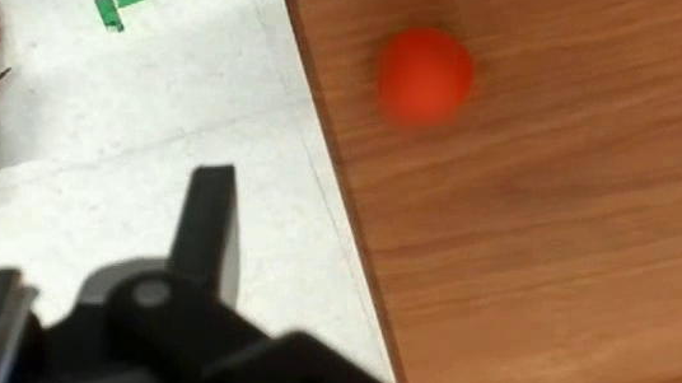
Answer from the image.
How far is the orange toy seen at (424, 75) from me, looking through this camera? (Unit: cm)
The camera is 39.4cm from the orange toy seen at (424, 75).
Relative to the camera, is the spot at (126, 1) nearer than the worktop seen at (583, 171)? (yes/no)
no
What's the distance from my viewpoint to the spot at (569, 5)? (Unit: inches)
That's 16.3in.
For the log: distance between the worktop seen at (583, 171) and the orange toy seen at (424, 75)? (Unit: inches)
Roughly 4.2in in a straight line.
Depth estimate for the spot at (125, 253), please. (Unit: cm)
132.4cm.
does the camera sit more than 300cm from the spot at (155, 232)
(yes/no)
no
